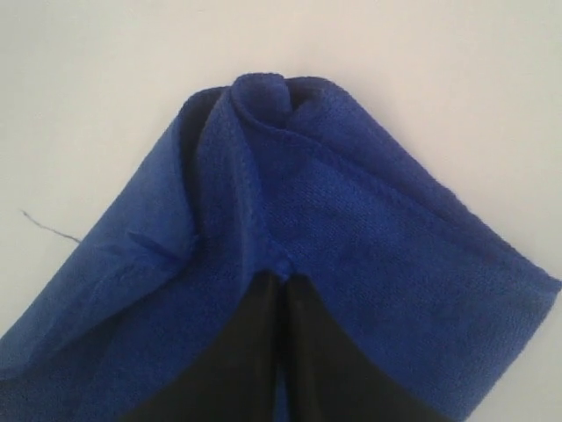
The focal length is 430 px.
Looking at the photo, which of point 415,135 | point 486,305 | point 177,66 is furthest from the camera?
point 177,66

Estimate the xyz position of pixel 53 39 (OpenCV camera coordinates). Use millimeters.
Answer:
(-136, -92, 262)

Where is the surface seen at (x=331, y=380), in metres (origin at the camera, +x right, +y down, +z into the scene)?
(0.008, 0.030, 0.070)

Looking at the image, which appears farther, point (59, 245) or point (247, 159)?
point (59, 245)

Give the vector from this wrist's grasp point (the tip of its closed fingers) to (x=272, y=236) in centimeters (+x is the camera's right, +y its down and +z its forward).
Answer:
(-0.2, -1.4, 5.8)

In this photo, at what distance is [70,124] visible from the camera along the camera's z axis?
0.245m

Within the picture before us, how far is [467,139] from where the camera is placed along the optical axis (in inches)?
7.42

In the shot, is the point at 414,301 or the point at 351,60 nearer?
the point at 414,301

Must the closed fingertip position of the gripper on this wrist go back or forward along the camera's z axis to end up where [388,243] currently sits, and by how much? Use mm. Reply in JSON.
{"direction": "forward", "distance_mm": 53}

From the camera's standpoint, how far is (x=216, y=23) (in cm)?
23.5

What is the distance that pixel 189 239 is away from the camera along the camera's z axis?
0.601ft

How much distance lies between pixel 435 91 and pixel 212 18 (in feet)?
0.407

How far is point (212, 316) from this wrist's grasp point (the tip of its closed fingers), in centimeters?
6.6

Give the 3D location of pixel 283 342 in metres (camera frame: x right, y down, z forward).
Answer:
(0.001, 0.036, 0.106)

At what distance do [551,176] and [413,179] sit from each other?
0.181 feet

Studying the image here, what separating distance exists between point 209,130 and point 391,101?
84 mm

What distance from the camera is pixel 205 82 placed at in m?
0.229

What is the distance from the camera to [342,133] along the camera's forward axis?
185 mm

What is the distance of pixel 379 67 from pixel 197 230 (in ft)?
0.375

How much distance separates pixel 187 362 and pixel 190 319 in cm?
1.7

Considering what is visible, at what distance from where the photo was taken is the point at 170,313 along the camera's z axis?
0.184m

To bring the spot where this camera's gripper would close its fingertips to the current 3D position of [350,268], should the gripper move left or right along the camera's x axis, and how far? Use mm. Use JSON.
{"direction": "right", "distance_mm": 29}

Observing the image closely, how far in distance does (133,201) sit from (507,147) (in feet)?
0.545

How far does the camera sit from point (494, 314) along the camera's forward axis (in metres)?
0.159

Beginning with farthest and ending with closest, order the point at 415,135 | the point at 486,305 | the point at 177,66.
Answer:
1. the point at 177,66
2. the point at 415,135
3. the point at 486,305

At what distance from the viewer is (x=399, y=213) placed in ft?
0.575
